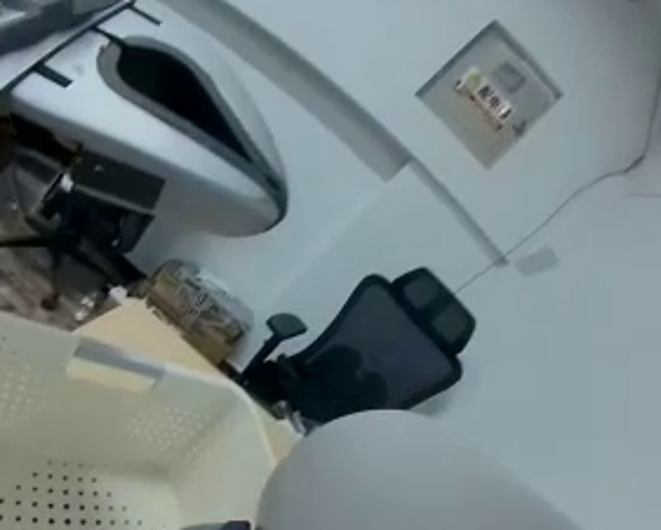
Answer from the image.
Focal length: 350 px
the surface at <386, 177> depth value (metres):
1.61
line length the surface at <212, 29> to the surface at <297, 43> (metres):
0.38
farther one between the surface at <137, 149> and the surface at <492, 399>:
surface at <492, 399>
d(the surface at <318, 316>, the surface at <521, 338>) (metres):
0.89
